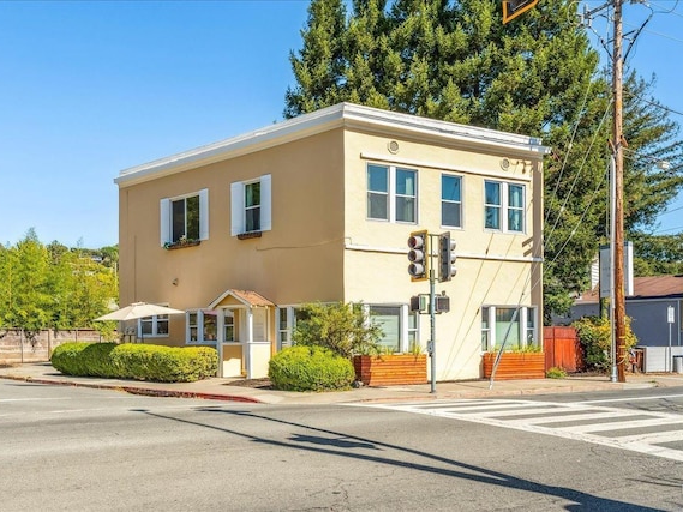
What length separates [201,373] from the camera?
23.8 metres

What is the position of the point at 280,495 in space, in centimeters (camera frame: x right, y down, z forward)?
(-60, 235, 815)

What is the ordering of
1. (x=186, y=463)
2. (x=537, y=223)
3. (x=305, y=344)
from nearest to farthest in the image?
1. (x=186, y=463)
2. (x=305, y=344)
3. (x=537, y=223)

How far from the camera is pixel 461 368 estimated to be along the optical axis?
79.4 ft

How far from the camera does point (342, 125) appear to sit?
73.0 feet

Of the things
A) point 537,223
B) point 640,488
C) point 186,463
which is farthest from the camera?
point 537,223

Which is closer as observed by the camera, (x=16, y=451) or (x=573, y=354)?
(x=16, y=451)

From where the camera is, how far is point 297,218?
78.0ft

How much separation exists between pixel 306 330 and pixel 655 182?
1329 inches

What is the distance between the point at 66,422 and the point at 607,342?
60.2 feet

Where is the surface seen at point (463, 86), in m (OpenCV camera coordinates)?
(5.03, -6.95, 34.05)

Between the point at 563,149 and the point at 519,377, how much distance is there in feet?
38.8

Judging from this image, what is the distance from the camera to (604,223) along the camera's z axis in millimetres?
34523

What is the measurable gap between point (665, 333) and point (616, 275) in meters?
21.0

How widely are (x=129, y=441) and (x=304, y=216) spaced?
12.5 metres

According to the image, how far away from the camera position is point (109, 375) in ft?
85.7

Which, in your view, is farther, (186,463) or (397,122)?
(397,122)

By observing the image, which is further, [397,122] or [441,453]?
[397,122]

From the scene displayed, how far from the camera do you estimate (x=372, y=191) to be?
22915 mm

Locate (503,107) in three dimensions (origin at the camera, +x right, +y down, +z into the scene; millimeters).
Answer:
(6279, -5767, 32099)

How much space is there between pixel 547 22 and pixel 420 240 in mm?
19176

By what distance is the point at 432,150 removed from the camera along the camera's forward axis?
23945 mm

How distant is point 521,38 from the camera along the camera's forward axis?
108ft
